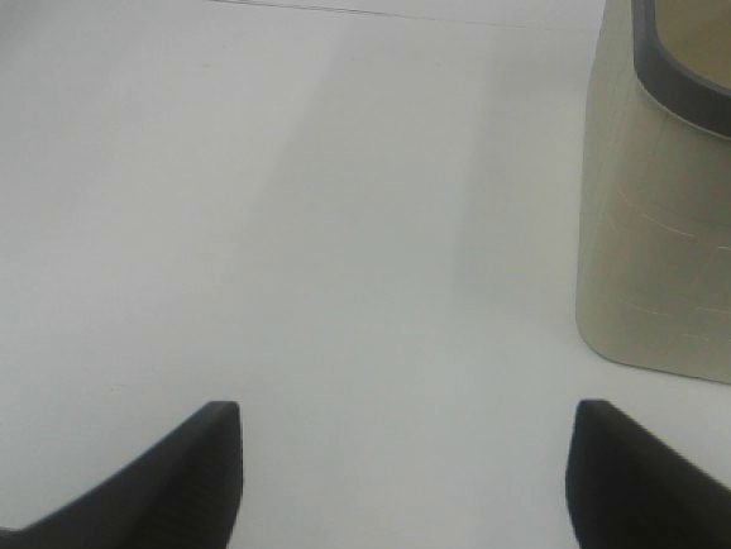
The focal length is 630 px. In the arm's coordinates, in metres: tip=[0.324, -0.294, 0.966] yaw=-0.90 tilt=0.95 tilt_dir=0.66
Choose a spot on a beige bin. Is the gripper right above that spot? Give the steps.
Beige bin: pixel (684, 228)
Going straight down, the gripper lands: below the picture
Gap right in the picture ≈ 0.142 m
Gap up in the picture ≈ 0.149 m
Picture right, in the arm's axes = (cos(yaw), sin(yaw)) = (cos(-0.90), sin(-0.90)) = (0.622, -0.783)
Picture up, in the arm's axes = (-sin(yaw), cos(yaw)) = (0.783, 0.622)
Move = gap right * picture right + gap up * picture up = 0.142 * (0.622, -0.783) + 0.149 * (0.783, 0.622) = (0.205, -0.019) m
Goal = tip + move = (0.324, -0.294) + (0.205, -0.019) = (0.529, -0.313) m
Distance to move = sqrt(0.205^2 + (-0.019)^2) = 0.206 m
Lined up (within 0.02 m)? 0.206 >= 0.02, so no
